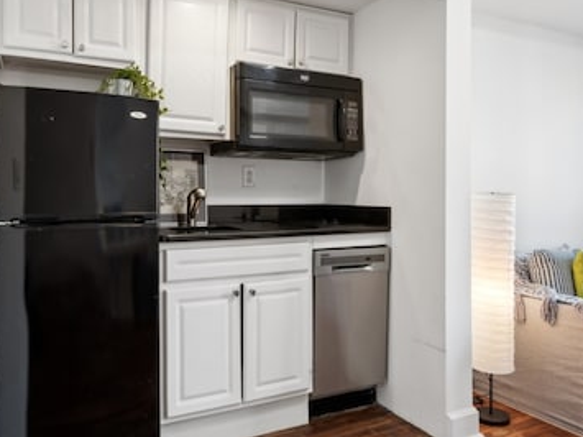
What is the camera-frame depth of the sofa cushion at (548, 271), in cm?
281.1
